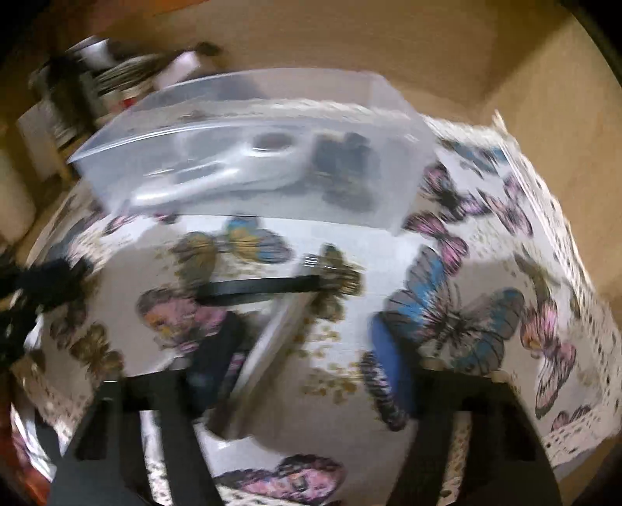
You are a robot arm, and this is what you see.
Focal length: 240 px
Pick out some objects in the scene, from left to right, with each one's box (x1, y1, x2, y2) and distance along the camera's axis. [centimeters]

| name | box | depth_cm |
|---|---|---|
| clear plastic container | [70, 69, 435, 232] | 11.0 |
| white plastic tool | [130, 127, 315, 210] | 12.2 |
| black strip | [195, 275, 321, 305] | 11.9 |

